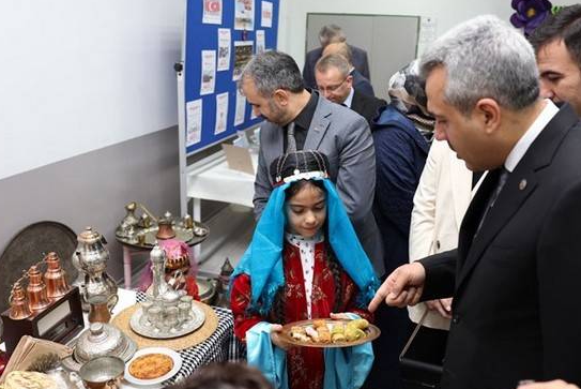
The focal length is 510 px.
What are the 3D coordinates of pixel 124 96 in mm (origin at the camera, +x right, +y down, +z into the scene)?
(-984, -578, 3032)

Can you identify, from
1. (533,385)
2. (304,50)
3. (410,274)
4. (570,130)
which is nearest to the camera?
(533,385)

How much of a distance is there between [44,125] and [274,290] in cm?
150

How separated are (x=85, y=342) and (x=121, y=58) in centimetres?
190

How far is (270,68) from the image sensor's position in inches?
88.9

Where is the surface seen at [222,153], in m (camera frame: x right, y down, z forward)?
(-0.55, -0.33, 4.10)

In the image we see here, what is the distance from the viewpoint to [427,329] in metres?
2.03

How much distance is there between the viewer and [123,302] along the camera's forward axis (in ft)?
6.60

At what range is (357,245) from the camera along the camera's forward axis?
179 cm

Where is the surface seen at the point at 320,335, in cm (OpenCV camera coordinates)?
(9, 44, 158)

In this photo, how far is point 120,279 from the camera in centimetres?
331

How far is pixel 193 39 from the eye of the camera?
3.22 m

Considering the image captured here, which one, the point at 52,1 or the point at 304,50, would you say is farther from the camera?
the point at 304,50

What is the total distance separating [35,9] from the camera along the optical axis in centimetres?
231

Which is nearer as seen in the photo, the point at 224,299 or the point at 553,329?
the point at 553,329

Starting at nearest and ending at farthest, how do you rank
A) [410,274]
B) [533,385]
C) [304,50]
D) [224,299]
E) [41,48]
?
1. [533,385]
2. [410,274]
3. [41,48]
4. [224,299]
5. [304,50]

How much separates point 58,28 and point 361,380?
2107 millimetres

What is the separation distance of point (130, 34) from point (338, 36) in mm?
1944

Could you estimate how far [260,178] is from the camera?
7.91 ft

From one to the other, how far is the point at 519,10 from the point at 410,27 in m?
1.31

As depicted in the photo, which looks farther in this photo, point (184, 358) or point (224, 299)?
point (224, 299)

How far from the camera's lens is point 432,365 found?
1913 millimetres

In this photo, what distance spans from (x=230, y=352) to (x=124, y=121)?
1731 millimetres
